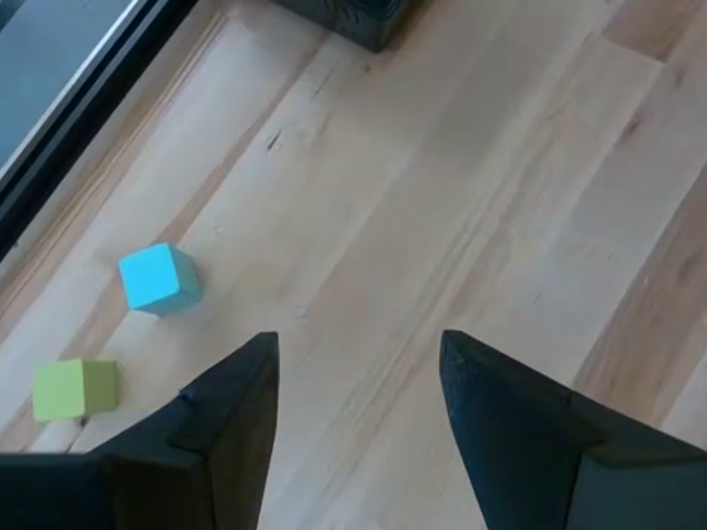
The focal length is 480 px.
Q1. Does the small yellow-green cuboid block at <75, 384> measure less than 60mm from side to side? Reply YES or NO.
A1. YES

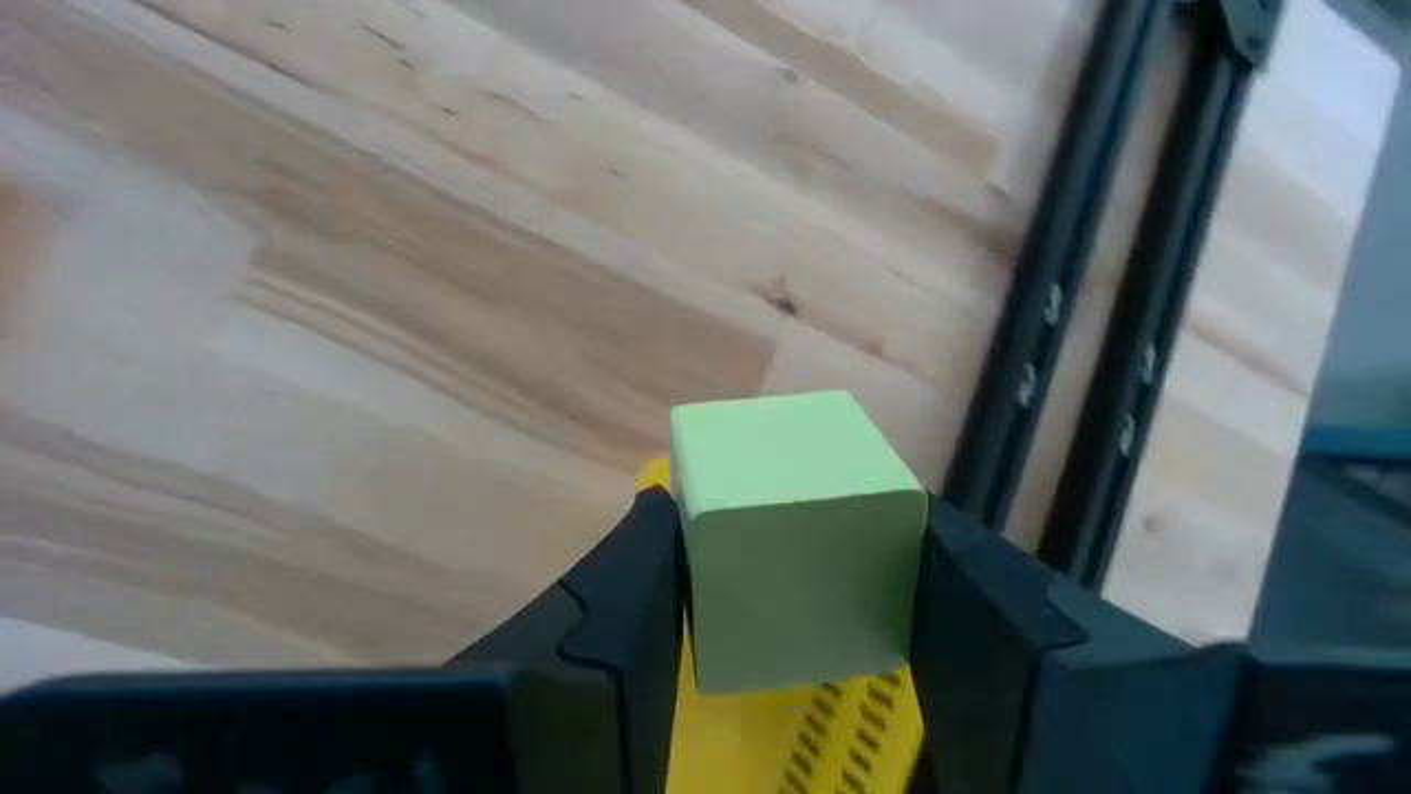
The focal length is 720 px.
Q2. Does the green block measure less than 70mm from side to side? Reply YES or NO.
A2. YES

